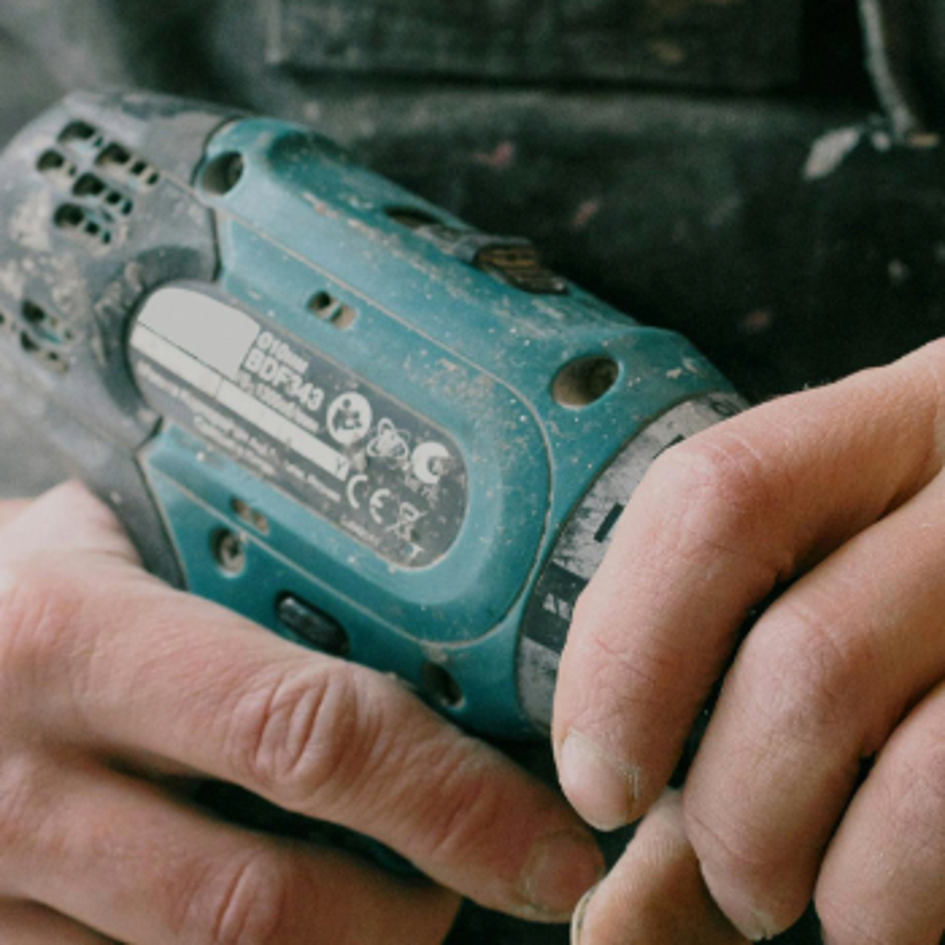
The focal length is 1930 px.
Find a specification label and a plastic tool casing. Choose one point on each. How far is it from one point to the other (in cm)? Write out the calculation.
Specification label: pixel (303, 425), depth ≈ 32.5 cm
Plastic tool casing: pixel (306, 382), depth ≈ 32.6 cm
Difference across the image ≈ 0.7 cm
Depth difference = 32.6 − 32.5 = 0.1 cm
Straight-line distance = √(difference across the image² + depth difference²) = √(0.7² + 0.1²) = 0.7 cm
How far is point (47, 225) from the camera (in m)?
0.357
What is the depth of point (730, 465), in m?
0.268
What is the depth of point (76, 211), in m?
0.356
